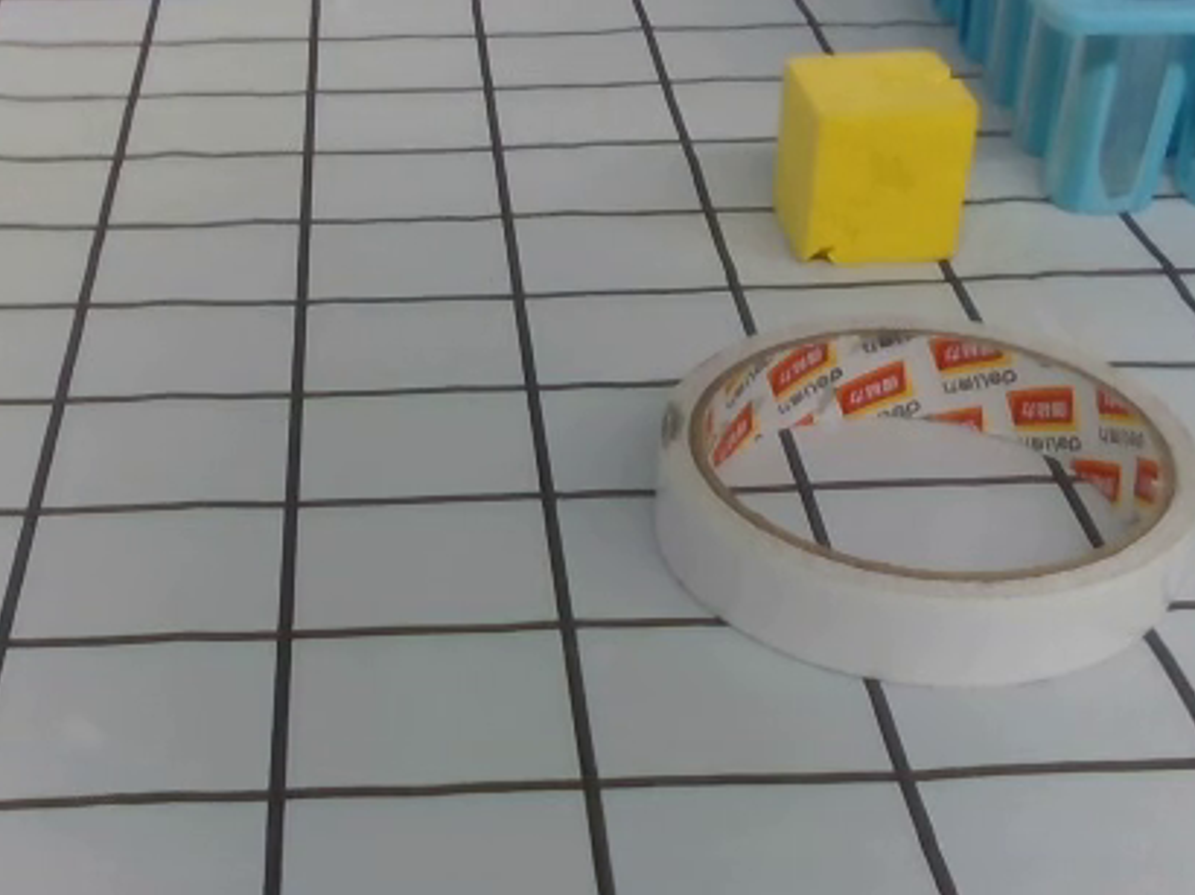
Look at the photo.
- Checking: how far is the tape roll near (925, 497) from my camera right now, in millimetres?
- 346 millimetres or so.
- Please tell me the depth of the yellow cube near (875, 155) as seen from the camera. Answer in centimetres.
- I'd say 40.6 centimetres.
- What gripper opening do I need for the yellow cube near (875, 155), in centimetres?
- Best guess: 4.7 centimetres.
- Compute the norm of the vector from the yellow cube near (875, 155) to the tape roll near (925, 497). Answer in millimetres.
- It comes to 104 millimetres.
